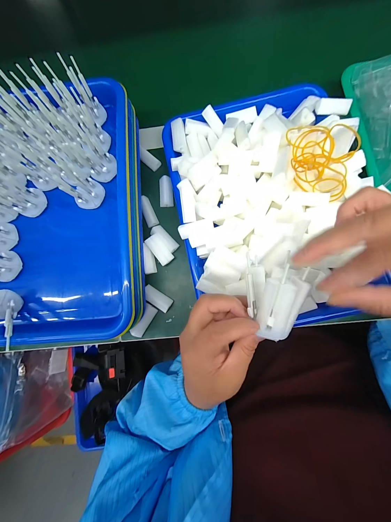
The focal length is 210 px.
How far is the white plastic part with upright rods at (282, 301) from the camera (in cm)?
18.0
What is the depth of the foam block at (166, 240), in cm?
31.4
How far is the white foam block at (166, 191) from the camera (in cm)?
32.5
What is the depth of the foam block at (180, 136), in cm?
31.4
